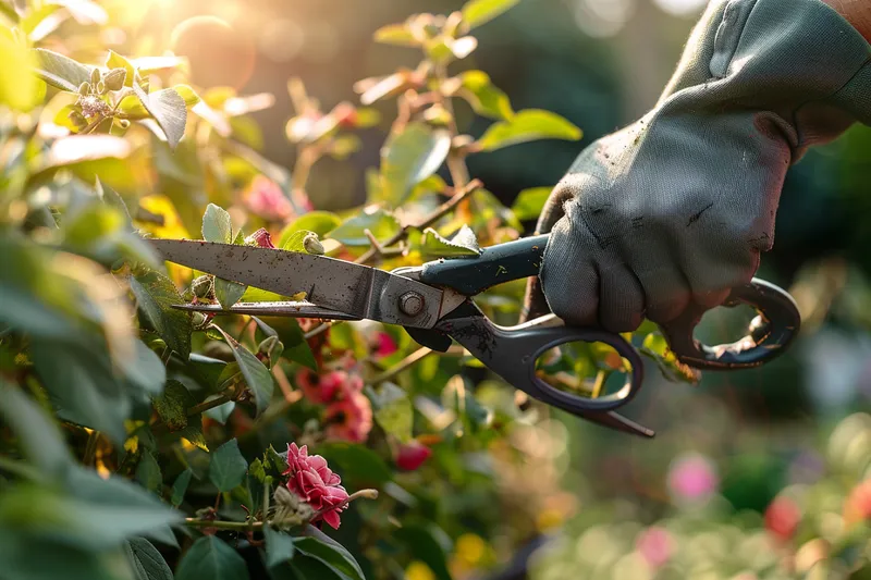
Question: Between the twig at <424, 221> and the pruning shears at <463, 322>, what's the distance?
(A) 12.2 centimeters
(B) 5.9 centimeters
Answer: (B)

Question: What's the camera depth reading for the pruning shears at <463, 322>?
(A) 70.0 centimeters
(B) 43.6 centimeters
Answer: (B)

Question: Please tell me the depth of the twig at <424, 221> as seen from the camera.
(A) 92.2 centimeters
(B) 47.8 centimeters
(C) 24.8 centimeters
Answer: (B)

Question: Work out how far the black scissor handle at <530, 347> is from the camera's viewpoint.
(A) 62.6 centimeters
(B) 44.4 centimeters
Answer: (B)

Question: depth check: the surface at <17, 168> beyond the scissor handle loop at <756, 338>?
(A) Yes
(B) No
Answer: (B)

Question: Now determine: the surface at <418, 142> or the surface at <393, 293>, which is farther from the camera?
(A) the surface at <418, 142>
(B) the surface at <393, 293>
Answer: (A)

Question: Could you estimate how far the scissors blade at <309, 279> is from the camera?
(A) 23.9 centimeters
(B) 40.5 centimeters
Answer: (B)

